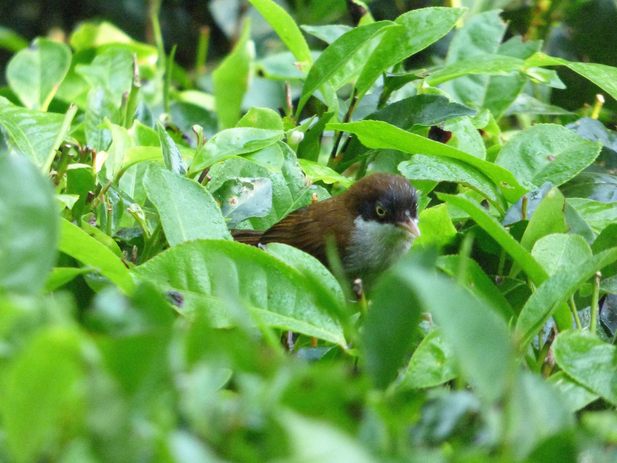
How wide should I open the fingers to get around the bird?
3.8 cm

